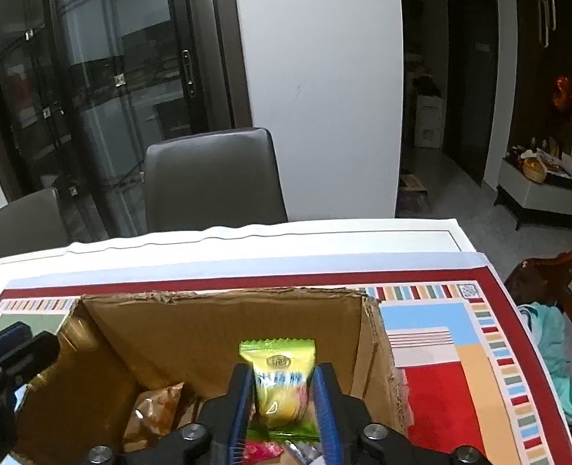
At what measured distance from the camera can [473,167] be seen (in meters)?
2.470

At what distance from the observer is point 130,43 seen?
42.58 inches

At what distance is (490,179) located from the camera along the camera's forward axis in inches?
84.63

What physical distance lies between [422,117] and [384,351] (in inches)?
133.75

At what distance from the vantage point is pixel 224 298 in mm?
209

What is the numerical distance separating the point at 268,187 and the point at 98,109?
109.5 cm

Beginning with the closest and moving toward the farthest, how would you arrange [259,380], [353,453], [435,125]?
[353,453], [259,380], [435,125]

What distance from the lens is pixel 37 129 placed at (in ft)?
4.254

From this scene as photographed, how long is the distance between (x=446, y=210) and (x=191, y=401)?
2154 millimetres

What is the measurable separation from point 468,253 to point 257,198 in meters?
0.520

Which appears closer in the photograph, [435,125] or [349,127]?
[349,127]

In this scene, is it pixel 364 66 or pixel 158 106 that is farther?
pixel 158 106

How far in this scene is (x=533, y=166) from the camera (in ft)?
5.066

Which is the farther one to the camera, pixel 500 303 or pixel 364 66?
pixel 364 66

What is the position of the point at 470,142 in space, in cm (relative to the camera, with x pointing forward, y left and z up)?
(250.6, -170.1, 91.4)

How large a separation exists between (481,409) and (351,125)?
112.1cm

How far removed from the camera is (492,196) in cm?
213.5

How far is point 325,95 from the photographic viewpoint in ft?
3.689

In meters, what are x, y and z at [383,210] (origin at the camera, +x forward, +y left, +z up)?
(1.385, -0.440, 0.108)

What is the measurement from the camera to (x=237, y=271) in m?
0.466

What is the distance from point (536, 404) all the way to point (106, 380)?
447 mm

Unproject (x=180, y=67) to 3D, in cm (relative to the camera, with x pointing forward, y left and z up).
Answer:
(114.8, 43.2, 71.5)

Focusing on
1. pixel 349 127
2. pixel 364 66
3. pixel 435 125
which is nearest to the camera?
pixel 364 66
